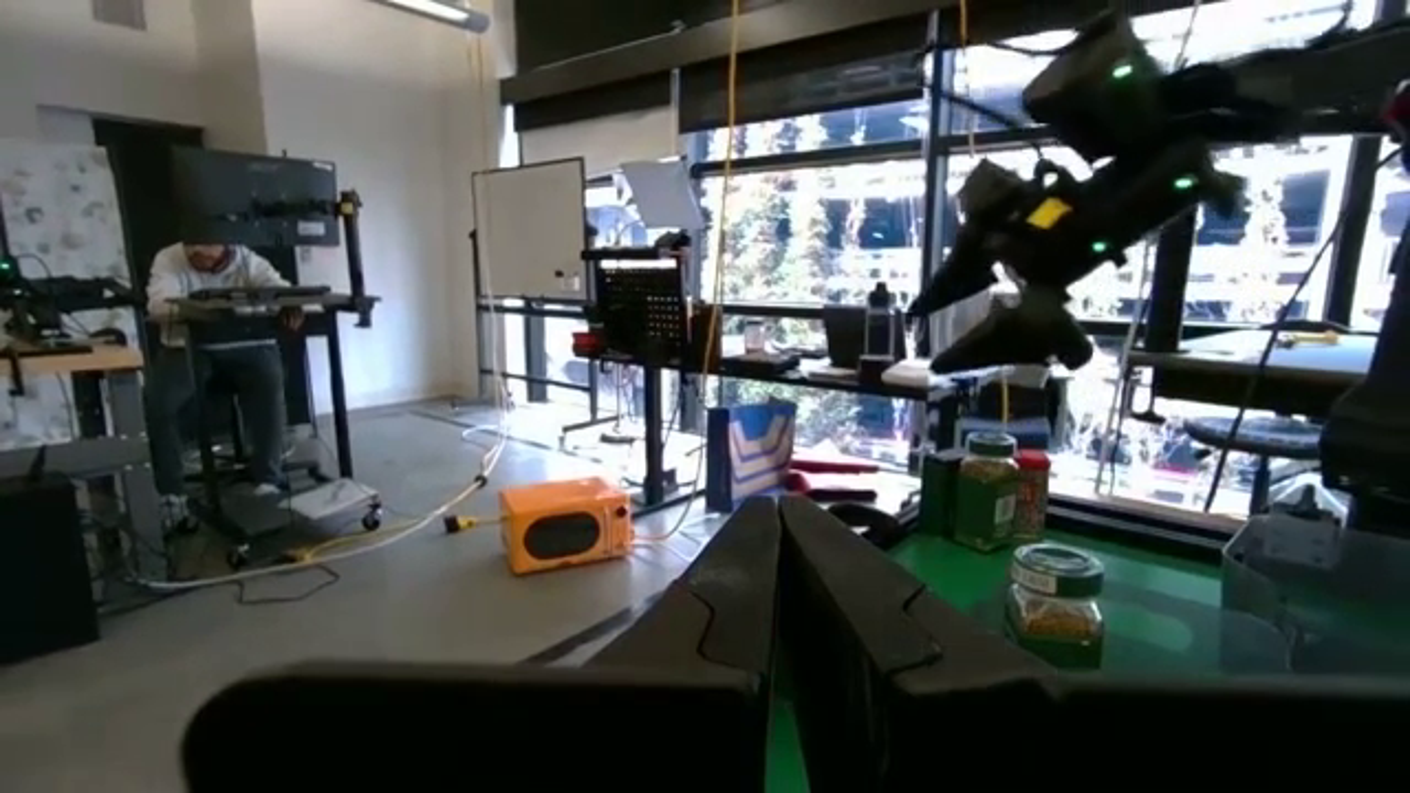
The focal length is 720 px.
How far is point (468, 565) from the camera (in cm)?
266.9
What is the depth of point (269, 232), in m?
2.80
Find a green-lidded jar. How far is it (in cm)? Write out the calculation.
Position in the image: (985, 483)
Edges: (958, 487), (1017, 496)
Span in pixels = sqrt((1017 - 958)^2 + (496 - 487)^2) = 60 px
True span: about 5.5 cm
Distance from the camera = focal length * true span / span in pixels = 720 * 5.5 / 60 = 66.0 cm
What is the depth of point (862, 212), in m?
3.42
